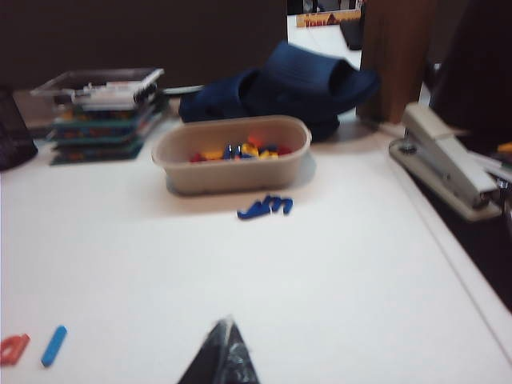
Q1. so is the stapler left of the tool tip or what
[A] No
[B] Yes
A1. A

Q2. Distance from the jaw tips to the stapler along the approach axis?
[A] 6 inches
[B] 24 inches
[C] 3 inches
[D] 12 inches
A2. D

